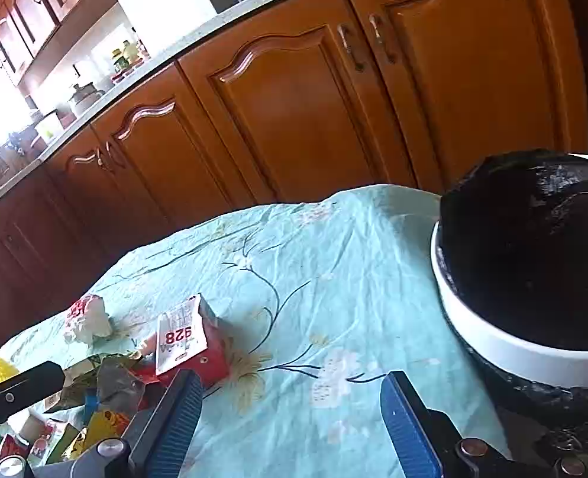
Which object has the greater depth, pixel x=345, y=456 or the carton located at x=186, y=340? Reply in plain English.
Between pixel x=345, y=456 and the carton located at x=186, y=340, the one lying at greater depth is the carton located at x=186, y=340.
What's the z-distance of the black liner located at x=570, y=260 from the camera? Reply in plain English.
The distance between the lens and the black liner located at x=570, y=260 is 25.9 centimeters.
Which is nearer to the camera, would you say: pixel x=71, y=260 or pixel x=168, y=120? Reply in plain English.
Weighing pixel x=71, y=260 against pixel x=168, y=120 for camera distance, the nearer is pixel x=168, y=120.
What's the 3D distance the black liner located at x=570, y=260 to the carton located at x=186, y=340? Reply in plain English.
The segment joining the black liner located at x=570, y=260 and the carton located at x=186, y=340 has a length of 34.2 centimeters.
Camera distance of pixel x=6, y=375? Reply in plain English.
From where the picture was taken, pixel x=6, y=375 is about 36.8 centimeters away.
Would you say pixel x=80, y=409 sits under 20 centimeters away from the camera?
No
